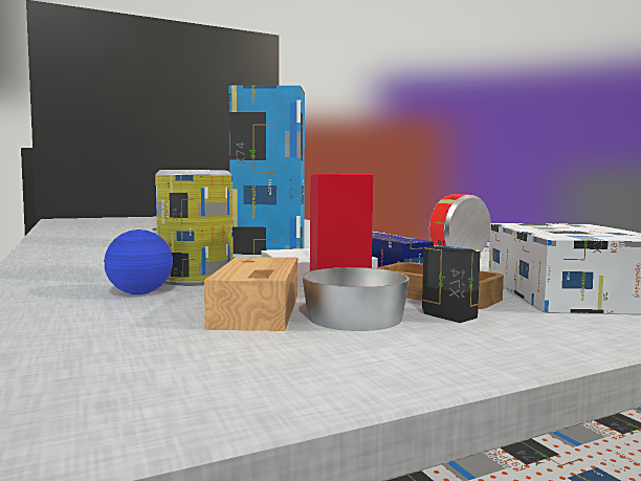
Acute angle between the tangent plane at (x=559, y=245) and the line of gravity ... 1 degree
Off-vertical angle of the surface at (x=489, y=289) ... 0 degrees
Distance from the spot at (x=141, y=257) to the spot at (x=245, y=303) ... 13 cm
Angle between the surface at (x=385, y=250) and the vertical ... 0 degrees
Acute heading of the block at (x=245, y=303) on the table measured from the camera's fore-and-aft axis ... 2 degrees
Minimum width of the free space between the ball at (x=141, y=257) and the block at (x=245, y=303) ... 6 cm
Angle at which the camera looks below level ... 7 degrees
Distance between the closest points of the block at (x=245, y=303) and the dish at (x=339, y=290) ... 1 cm
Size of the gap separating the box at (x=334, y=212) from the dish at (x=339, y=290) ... 3 cm
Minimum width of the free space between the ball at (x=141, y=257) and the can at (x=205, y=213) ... 1 cm
